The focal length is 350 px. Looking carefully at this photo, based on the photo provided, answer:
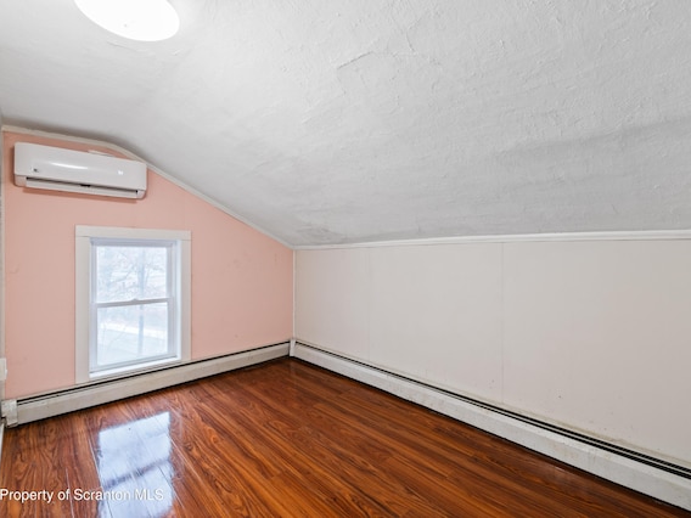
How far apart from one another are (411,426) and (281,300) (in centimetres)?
201

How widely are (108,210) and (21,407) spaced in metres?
1.46

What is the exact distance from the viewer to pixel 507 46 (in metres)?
1.10

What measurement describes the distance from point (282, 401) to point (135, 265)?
1700 mm

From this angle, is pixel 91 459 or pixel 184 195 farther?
pixel 184 195

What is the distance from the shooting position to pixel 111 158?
8.39ft

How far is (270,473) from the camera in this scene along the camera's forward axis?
1811mm

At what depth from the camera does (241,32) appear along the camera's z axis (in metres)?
1.32

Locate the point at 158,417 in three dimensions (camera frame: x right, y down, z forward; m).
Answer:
(-1.32, 1.12, 2.41)

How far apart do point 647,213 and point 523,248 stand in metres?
0.63

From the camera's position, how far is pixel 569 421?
1.94 metres

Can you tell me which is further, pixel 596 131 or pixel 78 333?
pixel 78 333

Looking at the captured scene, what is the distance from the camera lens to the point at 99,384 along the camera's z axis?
261 centimetres

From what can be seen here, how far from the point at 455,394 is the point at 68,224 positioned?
10.0 feet

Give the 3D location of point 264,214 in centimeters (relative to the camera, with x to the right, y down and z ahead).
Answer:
(-74, -41, 315)

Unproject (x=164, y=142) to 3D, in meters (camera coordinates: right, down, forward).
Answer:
(-1.28, -0.82, 2.42)

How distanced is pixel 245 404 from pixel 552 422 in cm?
206

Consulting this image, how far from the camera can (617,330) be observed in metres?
1.80

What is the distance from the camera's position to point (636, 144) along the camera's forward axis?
1.28m

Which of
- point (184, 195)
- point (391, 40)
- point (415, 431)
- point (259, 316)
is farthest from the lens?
point (259, 316)

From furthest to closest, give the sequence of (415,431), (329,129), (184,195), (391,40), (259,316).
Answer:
1. (259,316)
2. (184,195)
3. (415,431)
4. (329,129)
5. (391,40)

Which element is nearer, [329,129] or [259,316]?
[329,129]

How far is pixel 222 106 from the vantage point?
1.82 m
